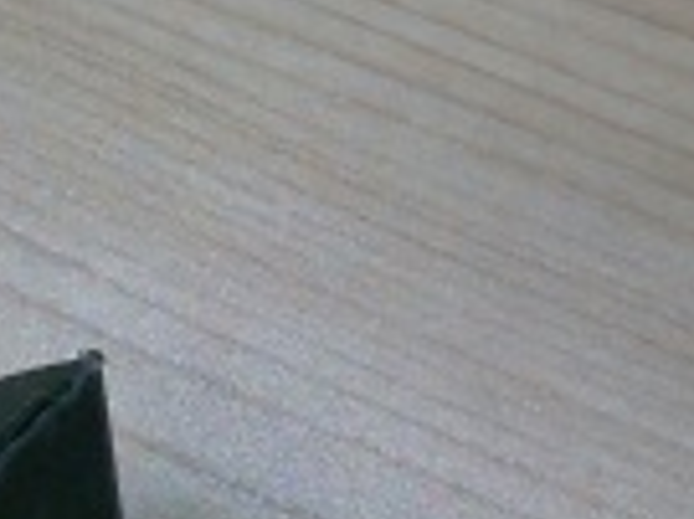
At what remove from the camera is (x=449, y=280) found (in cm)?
12.0

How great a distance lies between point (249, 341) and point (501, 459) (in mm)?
29

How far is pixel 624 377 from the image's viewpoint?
4.37 inches

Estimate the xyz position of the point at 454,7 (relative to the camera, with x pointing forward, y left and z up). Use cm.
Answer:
(14.0, -1.4, 3.1)

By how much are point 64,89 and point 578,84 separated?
0.06 meters

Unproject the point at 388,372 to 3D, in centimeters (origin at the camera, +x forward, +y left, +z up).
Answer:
(11.6, -0.5, -1.2)

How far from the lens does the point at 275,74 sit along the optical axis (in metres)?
0.14

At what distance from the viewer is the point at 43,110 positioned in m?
0.14

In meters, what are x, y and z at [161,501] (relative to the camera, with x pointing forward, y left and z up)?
(0.112, 0.017, -0.024)

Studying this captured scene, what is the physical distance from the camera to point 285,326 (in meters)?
0.12

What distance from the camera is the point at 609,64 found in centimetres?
13.2

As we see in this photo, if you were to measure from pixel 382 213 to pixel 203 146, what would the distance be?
0.02 meters

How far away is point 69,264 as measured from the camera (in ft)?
0.42

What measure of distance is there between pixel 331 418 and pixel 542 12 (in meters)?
0.06

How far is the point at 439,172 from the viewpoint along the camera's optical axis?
0.13 m

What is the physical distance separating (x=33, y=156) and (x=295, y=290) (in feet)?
0.12

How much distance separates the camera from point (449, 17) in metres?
0.14
